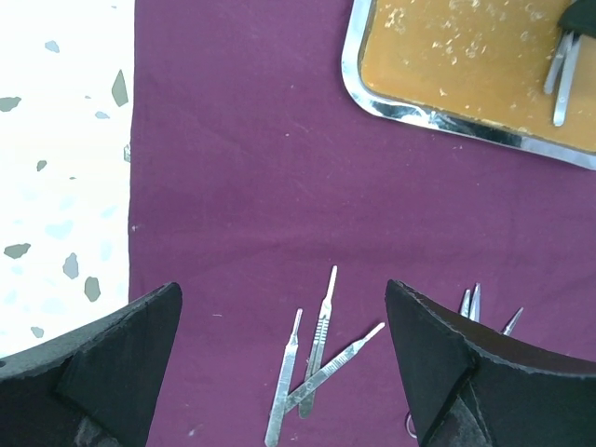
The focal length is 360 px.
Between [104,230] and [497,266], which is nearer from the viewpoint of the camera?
[104,230]

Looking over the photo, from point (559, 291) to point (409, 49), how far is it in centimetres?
24.8

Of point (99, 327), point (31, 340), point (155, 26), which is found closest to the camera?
point (99, 327)

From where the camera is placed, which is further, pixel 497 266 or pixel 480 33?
pixel 497 266

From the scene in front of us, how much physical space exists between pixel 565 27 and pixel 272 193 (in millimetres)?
265

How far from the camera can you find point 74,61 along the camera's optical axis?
10.17 inches

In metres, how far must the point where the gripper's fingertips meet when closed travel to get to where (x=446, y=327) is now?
0.07

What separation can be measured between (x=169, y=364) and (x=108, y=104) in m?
0.21

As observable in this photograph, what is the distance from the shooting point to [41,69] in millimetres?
257

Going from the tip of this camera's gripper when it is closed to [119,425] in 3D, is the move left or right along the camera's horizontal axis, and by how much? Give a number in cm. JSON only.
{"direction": "left", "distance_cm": 4.1}

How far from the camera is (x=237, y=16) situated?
0.26 metres

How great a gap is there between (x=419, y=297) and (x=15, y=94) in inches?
12.00

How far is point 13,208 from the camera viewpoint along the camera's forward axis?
26.7cm

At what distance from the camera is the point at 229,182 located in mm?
279

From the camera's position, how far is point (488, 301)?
0.32 m

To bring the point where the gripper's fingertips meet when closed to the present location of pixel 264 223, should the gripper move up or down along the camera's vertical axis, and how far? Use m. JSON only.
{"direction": "up", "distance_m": 0.026}

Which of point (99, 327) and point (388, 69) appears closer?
point (99, 327)

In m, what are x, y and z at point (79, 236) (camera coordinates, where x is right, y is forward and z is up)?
(-0.171, 0.274, -0.007)

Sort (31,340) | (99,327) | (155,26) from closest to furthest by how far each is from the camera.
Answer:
1. (99,327)
2. (155,26)
3. (31,340)

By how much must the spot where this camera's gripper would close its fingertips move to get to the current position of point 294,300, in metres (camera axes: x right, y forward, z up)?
(0.001, 0.149, -0.036)

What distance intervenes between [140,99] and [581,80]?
353 mm

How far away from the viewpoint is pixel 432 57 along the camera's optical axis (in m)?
0.28

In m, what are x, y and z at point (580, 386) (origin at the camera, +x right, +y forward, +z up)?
(0.037, 0.048, -0.021)

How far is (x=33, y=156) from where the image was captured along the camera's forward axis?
264 mm

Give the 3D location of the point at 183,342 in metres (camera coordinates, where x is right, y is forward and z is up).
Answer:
(-0.097, 0.291, -0.093)

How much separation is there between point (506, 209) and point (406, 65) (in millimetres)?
146

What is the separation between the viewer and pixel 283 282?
294 millimetres
